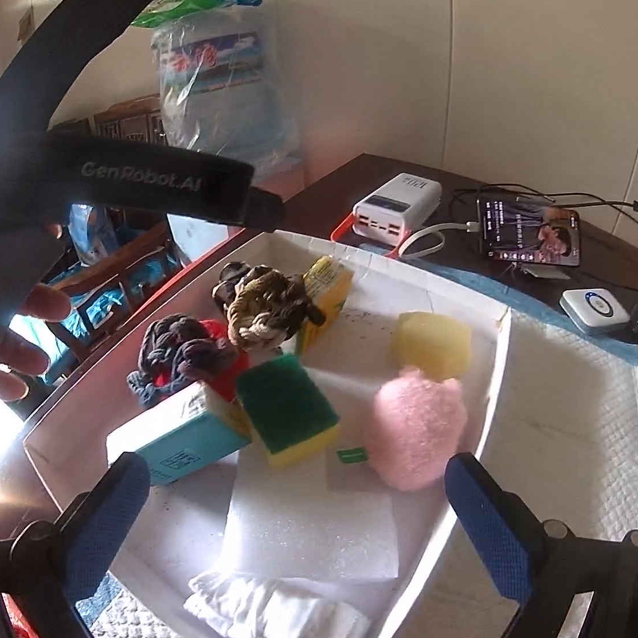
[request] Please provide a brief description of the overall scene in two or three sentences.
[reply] A shallow white open container holds assorted small items, including a green and yellow sponge, a fluffy pink object, bundles of dark cord-like material and small boxes. Two blue-padded gripper jaws extend into the view from the lower corners, and part of a hand is visible at the left. Behind the container, a white power bank and a phone with its screen lit rest on a dark tabletop.
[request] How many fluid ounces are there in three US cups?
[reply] 24 US fluid ounces
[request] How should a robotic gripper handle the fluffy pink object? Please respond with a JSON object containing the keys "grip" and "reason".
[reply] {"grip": "Close the jaws gently around the sides of its body and lift slowly.", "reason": "It appears soft and easily compressed, so light pressure should be sufficient."}
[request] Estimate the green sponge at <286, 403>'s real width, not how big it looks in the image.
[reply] 44 mm
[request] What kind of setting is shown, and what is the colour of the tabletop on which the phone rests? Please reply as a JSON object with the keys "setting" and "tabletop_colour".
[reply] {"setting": "indoors", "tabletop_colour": "dark brown"}
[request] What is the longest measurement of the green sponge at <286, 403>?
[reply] 61 mm
